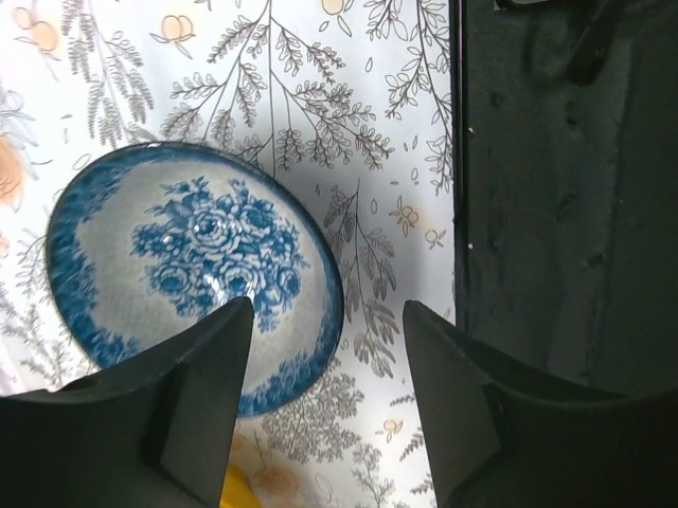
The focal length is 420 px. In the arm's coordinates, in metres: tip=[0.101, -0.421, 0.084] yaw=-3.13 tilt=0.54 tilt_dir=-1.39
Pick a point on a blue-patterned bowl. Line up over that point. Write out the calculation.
Blue-patterned bowl: pixel (167, 230)
Going straight down, the gripper lands at: (328, 301)
Offset right in the picture ≈ -0.080 m
Offset up in the picture ≈ 0.014 m
Picture right, in the arm's axes = (cos(yaw), sin(yaw)) = (cos(-3.13), sin(-3.13)) = (-1.000, -0.012)
Picture up, in the arm's axes = (-sin(yaw), cos(yaw)) = (0.012, -1.000)
Move = offset right × picture right + offset up × picture up = -0.080 × (-1.000, -0.012) + 0.014 × (0.012, -1.000) = (0.080, -0.013) m
Goal = tip + move = (0.101, -0.421) + (0.080, -0.013) = (0.181, -0.434) m
Distance to move = √(0.080² + (-0.013)²) = 0.081 m
Lined up to begin with (within 0.02 m)? 0.081 ≥ 0.02, so no
